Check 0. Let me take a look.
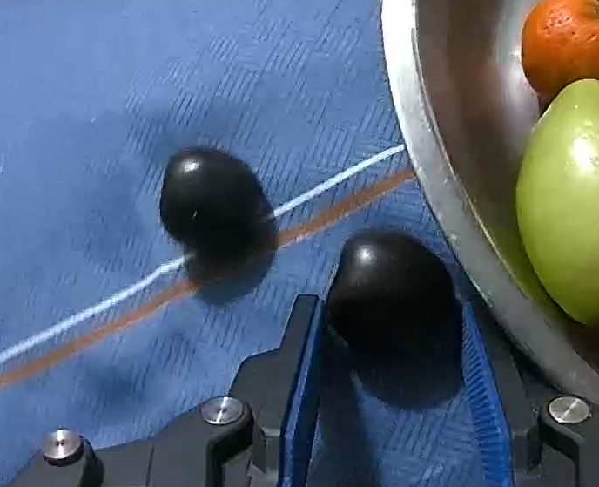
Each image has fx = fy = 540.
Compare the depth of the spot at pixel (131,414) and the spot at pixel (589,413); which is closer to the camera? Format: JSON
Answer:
{"value": "spot at pixel (589,413)"}
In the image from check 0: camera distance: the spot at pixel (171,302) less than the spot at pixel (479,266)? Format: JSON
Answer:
{"value": false}
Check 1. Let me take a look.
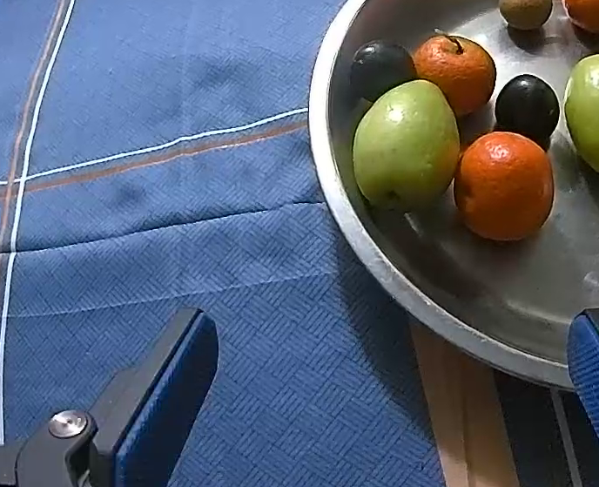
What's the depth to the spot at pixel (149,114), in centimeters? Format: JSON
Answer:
{"value_cm": 27}
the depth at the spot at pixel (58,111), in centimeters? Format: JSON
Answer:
{"value_cm": 28}
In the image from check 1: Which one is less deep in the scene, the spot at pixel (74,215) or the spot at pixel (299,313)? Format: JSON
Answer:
{"value": "spot at pixel (299,313)"}
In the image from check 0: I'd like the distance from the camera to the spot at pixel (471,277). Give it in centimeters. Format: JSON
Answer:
{"value_cm": 10}
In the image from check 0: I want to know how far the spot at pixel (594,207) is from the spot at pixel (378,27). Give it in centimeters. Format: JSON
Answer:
{"value_cm": 9}
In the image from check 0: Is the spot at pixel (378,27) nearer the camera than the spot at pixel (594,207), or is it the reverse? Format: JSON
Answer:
{"value": "spot at pixel (594,207)"}
